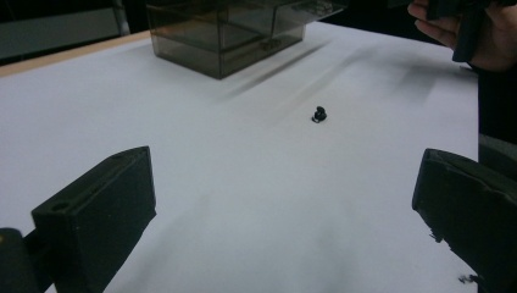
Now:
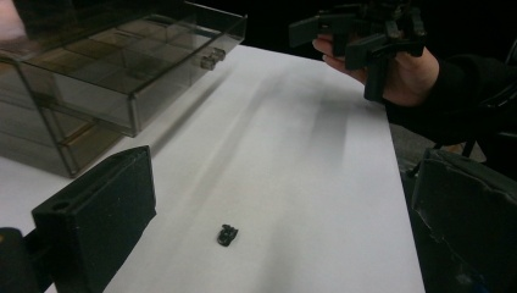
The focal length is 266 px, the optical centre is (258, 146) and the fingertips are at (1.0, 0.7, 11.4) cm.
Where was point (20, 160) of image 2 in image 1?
[191, 68]
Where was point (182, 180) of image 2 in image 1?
[288, 90]
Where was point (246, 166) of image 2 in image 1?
[337, 91]
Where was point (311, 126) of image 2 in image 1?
[399, 80]
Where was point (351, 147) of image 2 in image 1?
[435, 96]
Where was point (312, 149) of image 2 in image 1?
[396, 92]
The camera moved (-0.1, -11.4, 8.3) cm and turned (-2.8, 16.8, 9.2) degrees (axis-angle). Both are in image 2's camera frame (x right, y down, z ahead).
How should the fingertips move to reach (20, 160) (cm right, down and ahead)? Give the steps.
In image 1: (191, 68)
Lens distortion: small
With the camera's turn undone = (191, 68) rotated by (2.8, -16.8, -9.2) degrees = (81, 62)
Disparity in y = 62 − 160 = -98 px
Pixels from centre = 62 − 146 = -84 px
Depth = (focal length × move down − pixels from centre × move ahead) / disparity = (266 × (-11.4) − (-84) × 8.3) / (-98) = (-3032.4 − (-697.2)) / (-98) = -2335.2 / (-98) = 23.8 cm
Right of the camera ≈ -21.6 cm
Down from the camera ≈ 1.2 cm
From the fingertips = (right, down, depth) − fingertips = (-21.6, 1.2, 23.8) − (1.0, 0.7, 11.4) = (-22.6, 0.5, 12.4) cm
Between the fingers? no
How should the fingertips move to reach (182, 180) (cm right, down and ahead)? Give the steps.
In image 1: (288, 90)
Lens distortion: small
With the camera's turn undone = (288, 90) rotated by (2.8, -16.8, -9.2) degrees = (199, 77)
Disparity in y = 77 − 180 = -103 px
Pixels from centre = 77 − 146 = -69 px
Depth = (focal length × move down − pixels from centre × move ahead) / disparity = (266 × (-11.4) − (-69) × 8.3) / (-103) = (-3032.4 − (-572.7)) / (-103) = -2459.7 / (-103) = 23.9 cm
Right of the camera = (x − centre x) × depth / focal length = (182 − 258) × 23.9 / 266 = -6.8 cm
Down from the camera = (y − centre y) × depth / focal length = (180 − 146) × 23.9 / 266 = 3.1 cm
From the fingertips = (right, down, depth) − fingertips = (-6.8, 3.1, 23.9) − (1.0, 0.7, 11.4) = (-7.8, 2.4, 12.5) cm
Between the fingers? no
